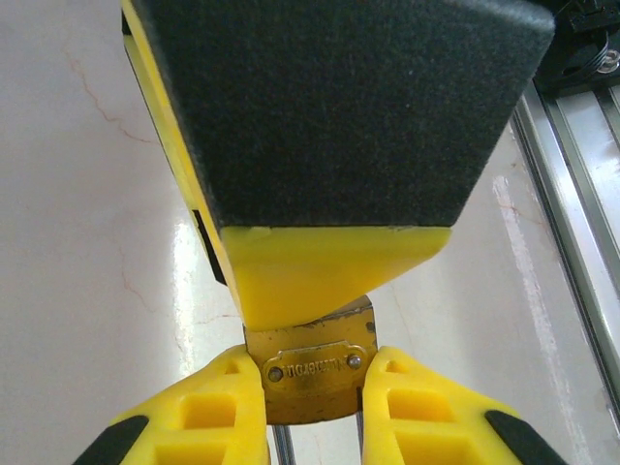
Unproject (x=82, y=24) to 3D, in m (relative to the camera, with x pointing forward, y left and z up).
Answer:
(0.349, 0.211, 0.192)

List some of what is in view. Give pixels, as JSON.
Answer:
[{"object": "brass padlock", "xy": [310, 382]}]

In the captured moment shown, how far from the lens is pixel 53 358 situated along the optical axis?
0.819ft

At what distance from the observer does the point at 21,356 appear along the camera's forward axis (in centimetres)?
25.5

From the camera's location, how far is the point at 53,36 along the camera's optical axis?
1.154ft

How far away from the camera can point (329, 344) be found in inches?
3.26

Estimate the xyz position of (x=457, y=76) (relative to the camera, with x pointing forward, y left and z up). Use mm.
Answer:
(48, -19, 20)

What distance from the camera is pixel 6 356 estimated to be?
257mm

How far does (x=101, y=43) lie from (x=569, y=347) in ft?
1.37

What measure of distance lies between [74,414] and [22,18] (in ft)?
1.22

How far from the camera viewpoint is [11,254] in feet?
0.93

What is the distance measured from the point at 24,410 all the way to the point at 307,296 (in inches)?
10.87

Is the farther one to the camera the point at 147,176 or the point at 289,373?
the point at 147,176

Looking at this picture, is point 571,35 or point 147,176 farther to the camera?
point 147,176

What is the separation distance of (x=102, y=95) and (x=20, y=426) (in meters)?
0.25

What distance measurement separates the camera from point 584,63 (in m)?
0.21

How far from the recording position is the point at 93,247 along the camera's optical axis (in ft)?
0.89

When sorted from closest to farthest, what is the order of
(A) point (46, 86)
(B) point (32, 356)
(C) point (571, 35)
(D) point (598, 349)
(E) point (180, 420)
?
1. (E) point (180, 420)
2. (D) point (598, 349)
3. (C) point (571, 35)
4. (B) point (32, 356)
5. (A) point (46, 86)
